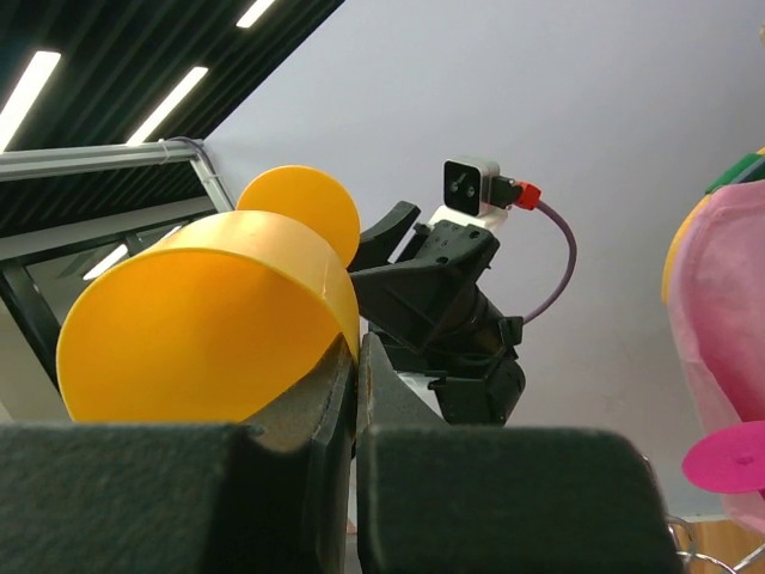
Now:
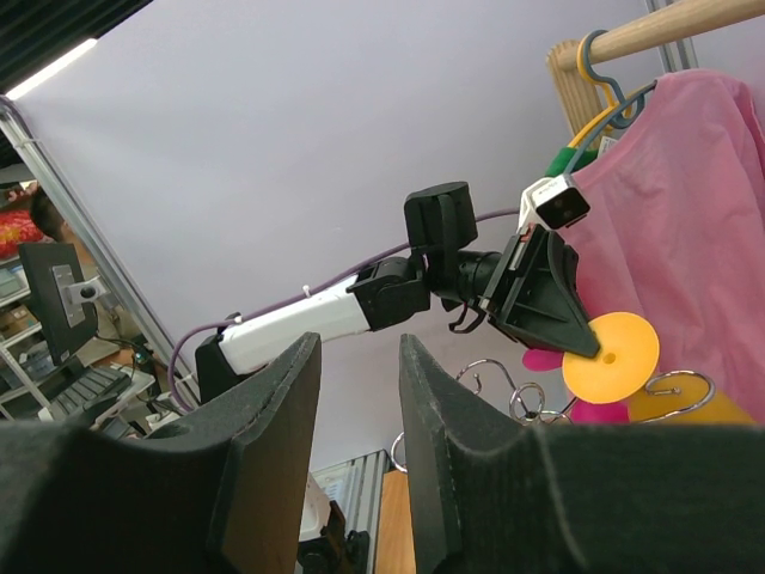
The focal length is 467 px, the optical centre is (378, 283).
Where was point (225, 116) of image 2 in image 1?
[368, 142]
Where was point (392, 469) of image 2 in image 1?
hidden
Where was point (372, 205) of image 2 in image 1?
[520, 230]
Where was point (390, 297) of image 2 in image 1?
moved
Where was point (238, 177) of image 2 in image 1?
[380, 202]
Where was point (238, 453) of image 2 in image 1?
on the gripper
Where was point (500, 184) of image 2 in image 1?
[689, 203]
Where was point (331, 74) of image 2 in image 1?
[474, 88]
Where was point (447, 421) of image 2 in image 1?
on the gripper
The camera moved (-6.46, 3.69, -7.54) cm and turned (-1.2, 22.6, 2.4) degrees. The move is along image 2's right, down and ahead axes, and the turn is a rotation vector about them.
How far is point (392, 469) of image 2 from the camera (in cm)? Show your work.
In image 1: hidden, so can't triangulate
Estimated depth ≈ 95.1 cm
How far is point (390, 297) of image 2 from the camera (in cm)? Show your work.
In image 1: it moved, so can't triangulate
Estimated depth ≈ 49.4 cm
